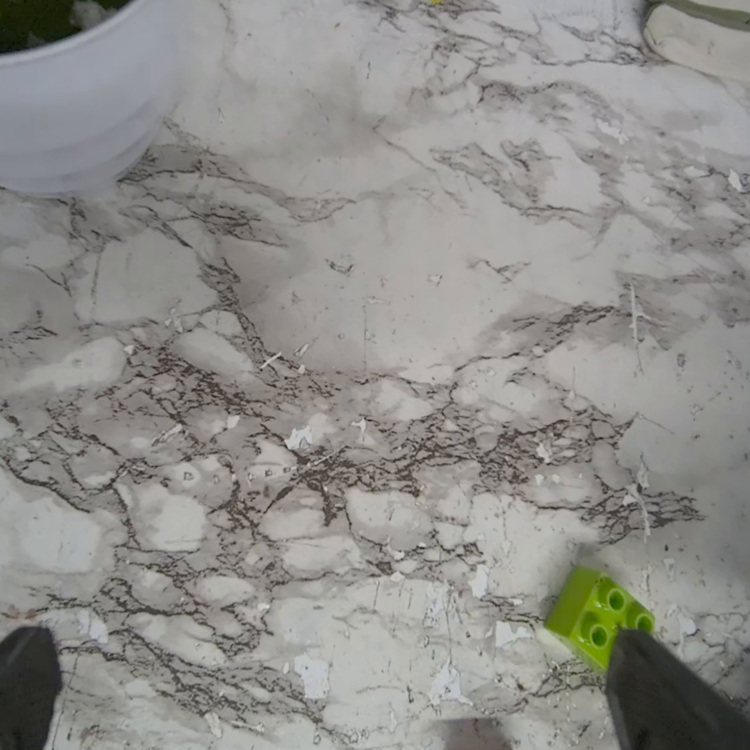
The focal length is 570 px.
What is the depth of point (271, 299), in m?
0.258
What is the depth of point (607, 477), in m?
0.275
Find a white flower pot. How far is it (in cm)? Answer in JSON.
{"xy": [42, 119], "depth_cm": 16.3}
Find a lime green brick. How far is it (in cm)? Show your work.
Location: (593, 607)
Opposite edges: (572, 647), (623, 588)
Size in pixels = √((623 − 572)² + (647 − 588)²) = 78 px
Actual size ≈ 3.2 cm
Distance = focal length × actual size ÷ size in pixels = 570 × 3.2 ÷ 78 = 23.4 cm
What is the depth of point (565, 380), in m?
0.281
